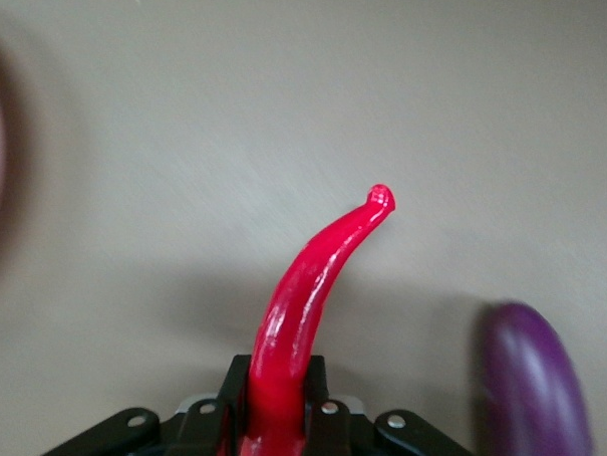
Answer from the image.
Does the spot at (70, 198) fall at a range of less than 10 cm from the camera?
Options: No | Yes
No
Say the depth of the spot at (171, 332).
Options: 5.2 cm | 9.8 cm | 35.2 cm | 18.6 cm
18.6 cm
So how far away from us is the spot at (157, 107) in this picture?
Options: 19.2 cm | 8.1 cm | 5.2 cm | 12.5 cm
19.2 cm
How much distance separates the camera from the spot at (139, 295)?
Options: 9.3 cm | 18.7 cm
18.7 cm
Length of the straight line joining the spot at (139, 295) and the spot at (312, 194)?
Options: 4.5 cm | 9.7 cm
9.7 cm
